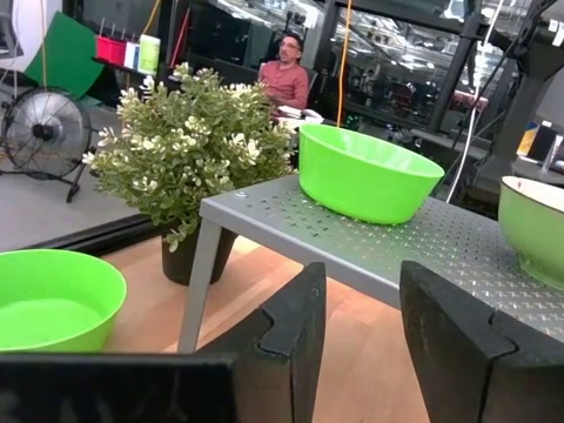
Operator: Which is the more faraway one, the spot at pixel <209, 42> or the spot at pixel <361, 284>?
Robot: The spot at pixel <209, 42> is further away.
Operator: How far off is the spot at pixel <469, 200> from whoever took this picture?
Robot: The depth is 69.6 cm.
Operator: Checking: how far is the spot at pixel <84, 173> from the spot at pixel <469, 200>?
Robot: The distance is about 260.7 cm.
